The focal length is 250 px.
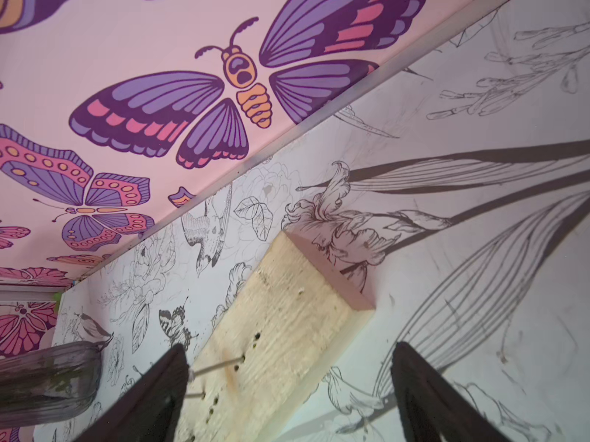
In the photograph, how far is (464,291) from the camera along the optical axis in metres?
0.15

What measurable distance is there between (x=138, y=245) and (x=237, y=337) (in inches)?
12.63

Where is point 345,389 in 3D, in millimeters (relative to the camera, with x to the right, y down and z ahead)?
(36, 115, 185)

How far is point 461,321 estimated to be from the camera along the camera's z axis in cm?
15.2

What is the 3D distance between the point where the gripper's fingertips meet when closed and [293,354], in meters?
0.09

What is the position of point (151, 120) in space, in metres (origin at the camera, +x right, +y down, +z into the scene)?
(-0.154, -0.100, 0.260)

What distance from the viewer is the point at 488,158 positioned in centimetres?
16.2

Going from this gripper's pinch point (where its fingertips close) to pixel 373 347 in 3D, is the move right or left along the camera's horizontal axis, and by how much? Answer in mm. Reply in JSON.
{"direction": "right", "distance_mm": 57}

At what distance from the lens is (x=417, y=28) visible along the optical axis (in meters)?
0.22

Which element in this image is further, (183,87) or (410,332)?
(183,87)

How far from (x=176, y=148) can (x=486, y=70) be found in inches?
12.01

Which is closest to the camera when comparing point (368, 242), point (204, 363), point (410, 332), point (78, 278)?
point (410, 332)

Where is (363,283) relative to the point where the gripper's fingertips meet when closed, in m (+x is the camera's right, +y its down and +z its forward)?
(0.054, -0.005, 0.097)

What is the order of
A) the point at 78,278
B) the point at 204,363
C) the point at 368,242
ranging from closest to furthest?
the point at 368,242 < the point at 204,363 < the point at 78,278

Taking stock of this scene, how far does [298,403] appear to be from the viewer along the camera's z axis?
19.7 cm

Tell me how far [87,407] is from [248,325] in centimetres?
40.0

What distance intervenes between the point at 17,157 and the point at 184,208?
7.46 inches

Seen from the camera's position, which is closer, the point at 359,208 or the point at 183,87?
the point at 359,208

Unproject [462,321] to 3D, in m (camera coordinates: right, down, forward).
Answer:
(0.099, 0.056, 0.152)

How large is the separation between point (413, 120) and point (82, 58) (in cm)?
27.2

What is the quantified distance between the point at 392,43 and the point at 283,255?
0.21 m

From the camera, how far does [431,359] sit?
15.7 cm

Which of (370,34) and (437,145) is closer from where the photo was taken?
(437,145)

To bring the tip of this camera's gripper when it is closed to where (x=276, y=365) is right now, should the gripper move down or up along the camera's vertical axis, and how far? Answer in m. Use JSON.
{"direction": "down", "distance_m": 0.047}

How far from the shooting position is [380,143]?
209 mm

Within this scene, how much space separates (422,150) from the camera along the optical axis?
187 millimetres

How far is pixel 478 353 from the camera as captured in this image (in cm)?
14.4
